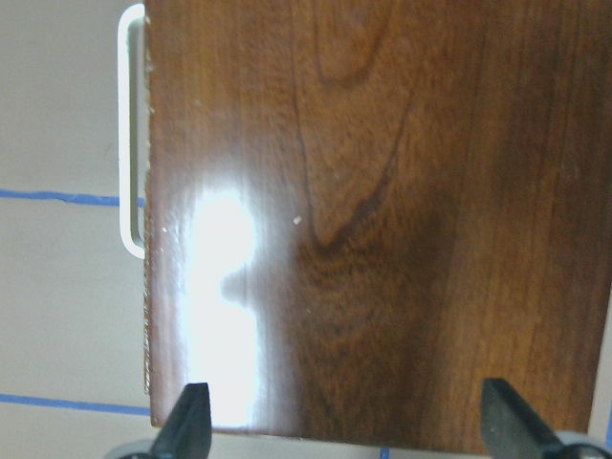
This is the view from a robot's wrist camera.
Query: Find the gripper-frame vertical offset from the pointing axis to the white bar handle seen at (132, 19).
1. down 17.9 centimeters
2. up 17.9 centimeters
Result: 2
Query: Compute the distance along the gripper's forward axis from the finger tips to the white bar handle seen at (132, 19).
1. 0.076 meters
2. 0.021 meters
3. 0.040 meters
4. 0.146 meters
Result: 4
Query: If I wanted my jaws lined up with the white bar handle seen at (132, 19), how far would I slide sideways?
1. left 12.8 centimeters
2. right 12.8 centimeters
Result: 1
